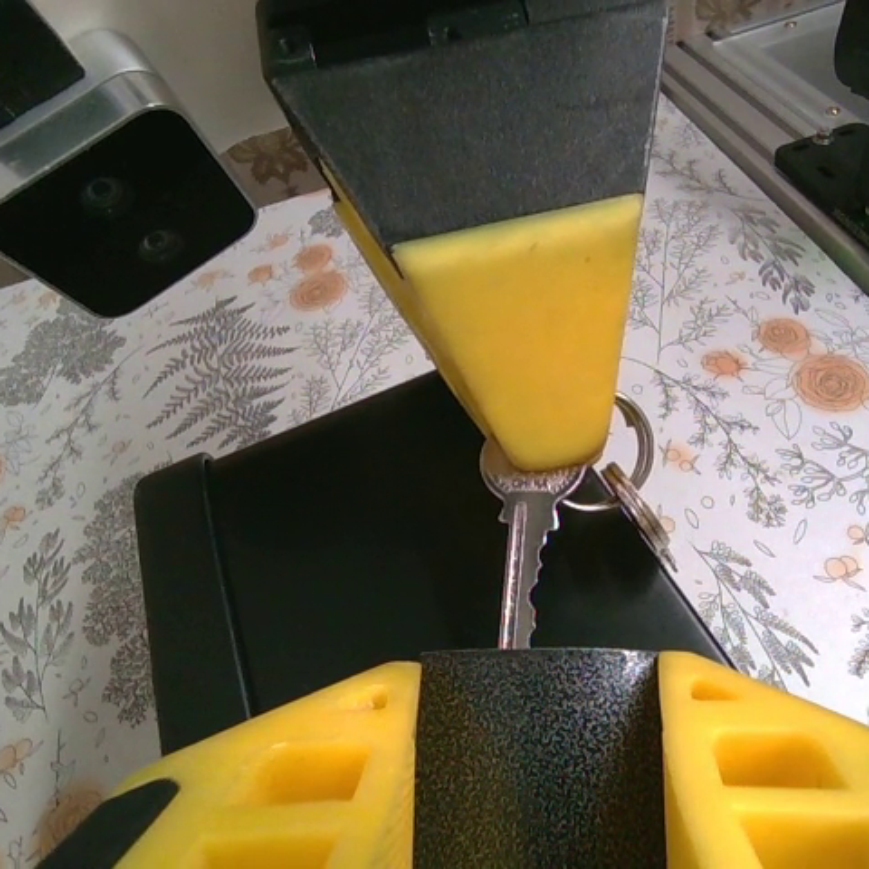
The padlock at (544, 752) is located 0.013 m from the end effector's fingertips.
